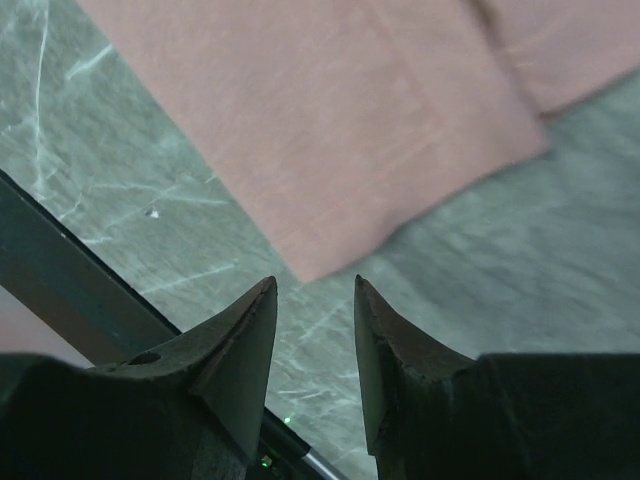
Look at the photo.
(1) Is the surface at (139,187) in front of the surface at (443,315), as seen from the camera?
[1] Yes
[2] No
Solution: [2] No
(2) Which is nearer to the camera, would you say: the surface at (358,43) or the surface at (104,43)?
[1] the surface at (358,43)
[2] the surface at (104,43)
Solution: [1] the surface at (358,43)
(3) is the surface at (318,403) further away than 17 inches from cam
[1] Yes
[2] No
Solution: [2] No
(4) Could you work out the distance between the surface at (104,43) and the surface at (318,403)?
[1] 9.4 inches
[2] 18.9 inches
Solution: [1] 9.4 inches
(5) What is the true 3D distance from the surface at (358,43) to the surface at (394,137)?
[1] 0.9 inches
[2] 1.5 inches
Solution: [2] 1.5 inches
(6) Need depth of the surface at (326,21) from the camera.
[1] 3.7 inches
[2] 5.8 inches
[3] 9.3 inches
Solution: [2] 5.8 inches
(7) How distant is the surface at (443,315) from the surface at (326,21)?
[1] 5.5 inches
[2] 2.6 inches
[3] 3.8 inches
Solution: [1] 5.5 inches
